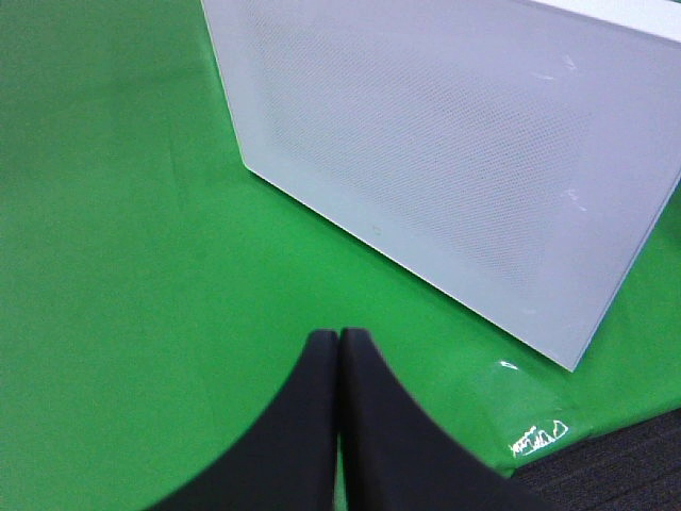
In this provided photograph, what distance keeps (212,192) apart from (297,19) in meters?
0.225

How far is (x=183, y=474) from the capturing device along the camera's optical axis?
0.343 metres

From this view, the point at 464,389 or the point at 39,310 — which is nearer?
the point at 464,389

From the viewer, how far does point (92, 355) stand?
16.07 inches

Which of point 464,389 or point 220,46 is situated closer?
point 464,389

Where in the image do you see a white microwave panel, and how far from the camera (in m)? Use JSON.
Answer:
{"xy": [447, 160], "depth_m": 0.322}

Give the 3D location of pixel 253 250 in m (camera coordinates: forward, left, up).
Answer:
(0.465, 0.075, -0.016)

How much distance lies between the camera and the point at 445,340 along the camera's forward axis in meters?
0.392

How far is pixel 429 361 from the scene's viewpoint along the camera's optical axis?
15.03 inches

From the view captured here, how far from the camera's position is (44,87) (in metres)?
0.670

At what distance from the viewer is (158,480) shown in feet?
1.122

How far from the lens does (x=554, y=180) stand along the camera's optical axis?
27.4cm

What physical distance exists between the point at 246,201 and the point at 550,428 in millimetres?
320

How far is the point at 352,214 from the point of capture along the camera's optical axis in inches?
17.36

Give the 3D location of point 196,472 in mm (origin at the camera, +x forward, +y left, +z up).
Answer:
(344, 92, -155)

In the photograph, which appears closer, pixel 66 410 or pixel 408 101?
pixel 408 101

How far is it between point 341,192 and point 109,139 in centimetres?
30.8

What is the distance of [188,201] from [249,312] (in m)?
0.151
